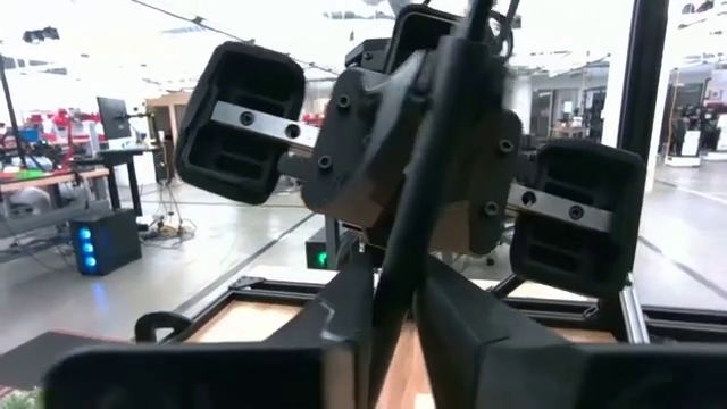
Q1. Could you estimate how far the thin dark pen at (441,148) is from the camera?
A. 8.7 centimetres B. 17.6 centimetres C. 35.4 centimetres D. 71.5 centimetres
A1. A

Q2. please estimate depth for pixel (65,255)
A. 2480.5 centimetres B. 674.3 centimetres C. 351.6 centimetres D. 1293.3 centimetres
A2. C

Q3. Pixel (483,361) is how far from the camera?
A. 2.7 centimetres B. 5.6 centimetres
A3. B

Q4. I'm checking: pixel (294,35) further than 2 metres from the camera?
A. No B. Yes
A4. B

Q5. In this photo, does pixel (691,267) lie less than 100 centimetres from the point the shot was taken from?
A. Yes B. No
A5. B

